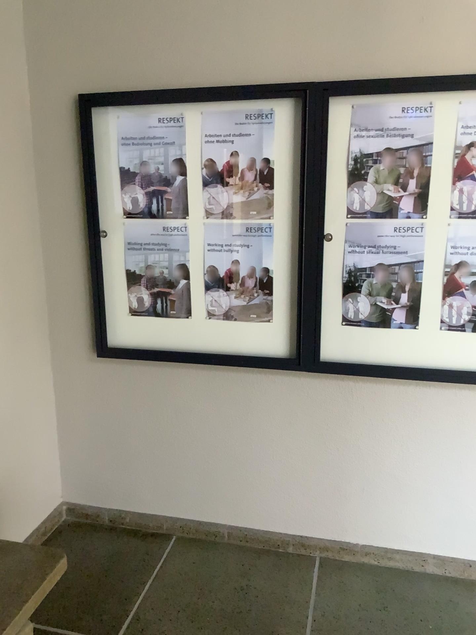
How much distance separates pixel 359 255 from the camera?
2.10 meters

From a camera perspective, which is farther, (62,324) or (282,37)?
(62,324)

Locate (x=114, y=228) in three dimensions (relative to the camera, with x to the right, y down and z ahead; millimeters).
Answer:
(-532, -356, 2301)

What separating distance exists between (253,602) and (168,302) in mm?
1270

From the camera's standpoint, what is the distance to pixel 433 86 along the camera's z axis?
1.87 meters

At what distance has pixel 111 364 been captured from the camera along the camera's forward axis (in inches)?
97.1

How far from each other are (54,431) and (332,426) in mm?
1339

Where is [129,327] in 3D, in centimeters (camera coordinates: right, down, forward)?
(-49, 8, 240)

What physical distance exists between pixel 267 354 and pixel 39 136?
1.36 m

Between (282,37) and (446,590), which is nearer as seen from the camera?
(282,37)

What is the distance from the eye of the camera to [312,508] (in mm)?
2389

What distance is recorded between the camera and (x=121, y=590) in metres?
2.17

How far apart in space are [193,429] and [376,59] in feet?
5.58

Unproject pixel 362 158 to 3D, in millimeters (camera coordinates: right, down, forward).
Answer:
(473, -574, 2014)

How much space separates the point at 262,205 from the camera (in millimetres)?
2146

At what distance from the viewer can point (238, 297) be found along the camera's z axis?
2.26 m

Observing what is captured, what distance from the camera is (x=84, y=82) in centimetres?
221

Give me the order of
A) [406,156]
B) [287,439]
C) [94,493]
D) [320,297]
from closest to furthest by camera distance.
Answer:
[406,156]
[320,297]
[287,439]
[94,493]

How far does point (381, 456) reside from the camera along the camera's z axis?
226 centimetres

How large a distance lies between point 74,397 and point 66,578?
0.78 m

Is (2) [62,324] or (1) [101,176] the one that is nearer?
(1) [101,176]

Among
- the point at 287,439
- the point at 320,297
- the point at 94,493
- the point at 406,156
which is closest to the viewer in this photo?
the point at 406,156

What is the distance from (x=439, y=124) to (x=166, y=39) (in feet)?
3.60
